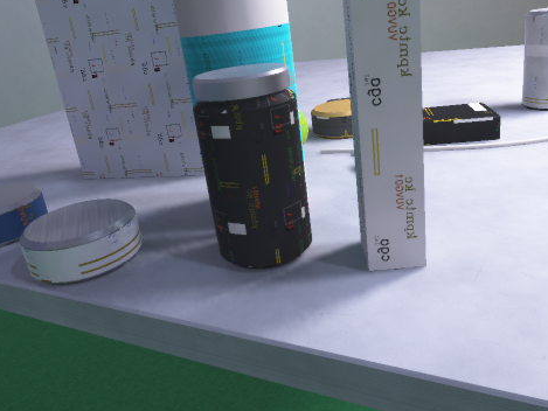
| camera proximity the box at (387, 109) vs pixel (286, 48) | box at (387, 109) |
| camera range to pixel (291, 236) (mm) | 325 |
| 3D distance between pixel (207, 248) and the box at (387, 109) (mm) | 179 |
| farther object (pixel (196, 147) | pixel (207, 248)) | pixel (196, 147) |
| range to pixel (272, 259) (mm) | 325 |
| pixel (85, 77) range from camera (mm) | 529 |
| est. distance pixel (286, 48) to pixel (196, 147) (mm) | 196 |
